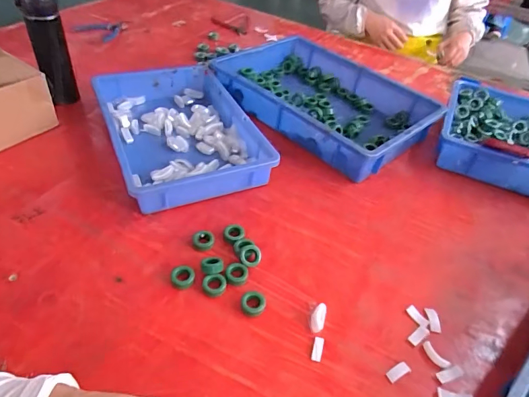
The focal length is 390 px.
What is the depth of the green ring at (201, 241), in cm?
56.0
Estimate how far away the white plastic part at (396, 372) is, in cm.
45.3
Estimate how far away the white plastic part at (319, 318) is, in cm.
48.8
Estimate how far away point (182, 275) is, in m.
0.506
